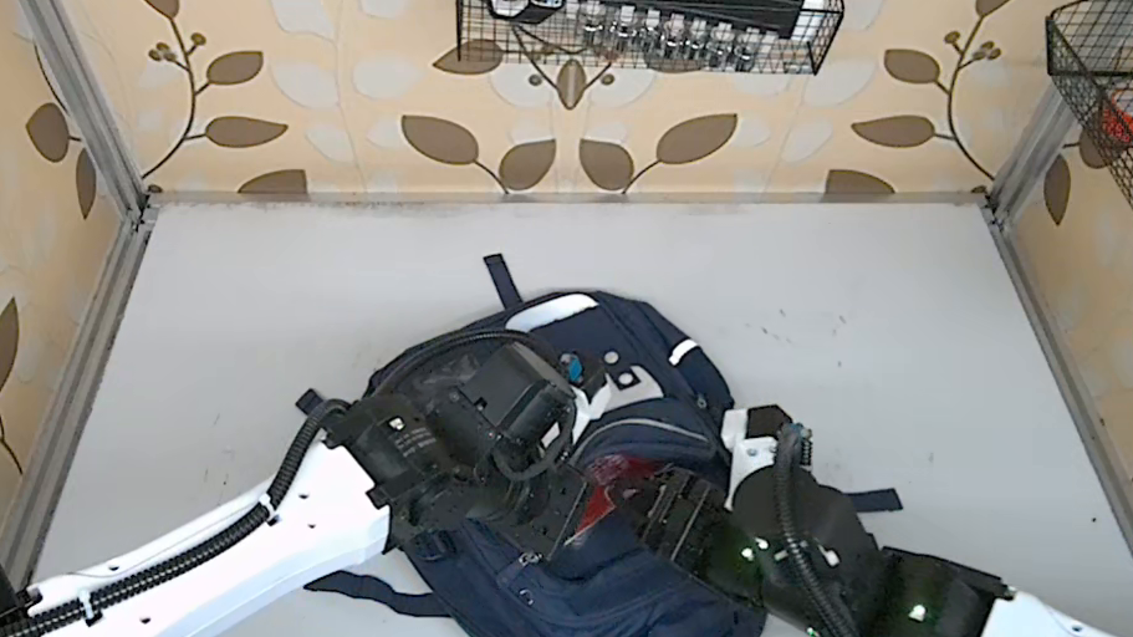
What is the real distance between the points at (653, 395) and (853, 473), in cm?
23.4
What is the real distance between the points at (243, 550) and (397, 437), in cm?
11.2
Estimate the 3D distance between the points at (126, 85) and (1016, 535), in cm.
112.8
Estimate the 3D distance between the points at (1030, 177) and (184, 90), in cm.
109.5
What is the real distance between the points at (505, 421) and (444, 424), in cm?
4.2
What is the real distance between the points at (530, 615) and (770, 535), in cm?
29.8
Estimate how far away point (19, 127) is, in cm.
103.2
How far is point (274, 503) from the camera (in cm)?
49.9
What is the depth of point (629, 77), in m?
1.12
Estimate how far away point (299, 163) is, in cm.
121.7
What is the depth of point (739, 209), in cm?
122.7
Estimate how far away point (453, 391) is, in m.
0.60
